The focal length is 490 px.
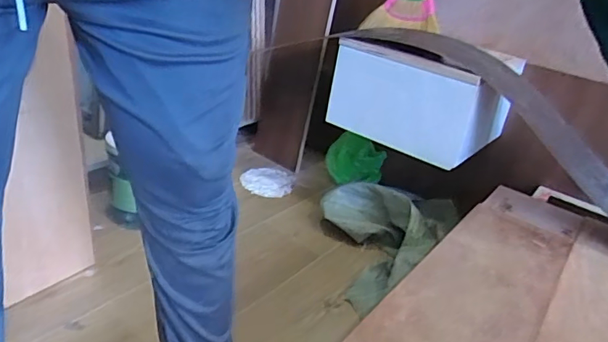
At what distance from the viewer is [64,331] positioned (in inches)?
36.16

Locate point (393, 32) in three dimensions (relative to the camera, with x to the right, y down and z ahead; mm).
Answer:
(241, -375, 1330)

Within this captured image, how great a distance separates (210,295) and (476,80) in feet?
2.52

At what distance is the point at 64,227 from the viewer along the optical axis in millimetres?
1011

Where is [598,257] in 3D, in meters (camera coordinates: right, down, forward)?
(0.612, 0.180, 1.020)

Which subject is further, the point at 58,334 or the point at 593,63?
the point at 593,63

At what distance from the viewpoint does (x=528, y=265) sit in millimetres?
935

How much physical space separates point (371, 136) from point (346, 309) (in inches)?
17.59

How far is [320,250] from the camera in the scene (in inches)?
53.50

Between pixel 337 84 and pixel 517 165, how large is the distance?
0.54 meters

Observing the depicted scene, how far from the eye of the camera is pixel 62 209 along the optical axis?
100.9 cm

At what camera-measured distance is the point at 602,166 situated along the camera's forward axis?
3.927 ft

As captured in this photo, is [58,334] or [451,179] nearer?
[58,334]

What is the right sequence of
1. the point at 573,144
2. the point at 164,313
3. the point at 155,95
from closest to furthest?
the point at 155,95
the point at 164,313
the point at 573,144

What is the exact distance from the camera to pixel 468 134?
1.18 metres

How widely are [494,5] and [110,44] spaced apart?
1176mm

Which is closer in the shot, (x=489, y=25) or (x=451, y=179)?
(x=489, y=25)

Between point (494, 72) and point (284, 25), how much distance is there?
2.170 feet

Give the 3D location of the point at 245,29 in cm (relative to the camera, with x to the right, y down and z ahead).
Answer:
(-6.7, -16.0, 55.8)

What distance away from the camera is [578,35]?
1193 mm

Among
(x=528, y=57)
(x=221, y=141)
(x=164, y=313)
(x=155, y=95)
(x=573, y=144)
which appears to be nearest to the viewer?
(x=155, y=95)

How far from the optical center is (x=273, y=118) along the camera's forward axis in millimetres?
1694

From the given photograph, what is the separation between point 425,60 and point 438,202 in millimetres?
512
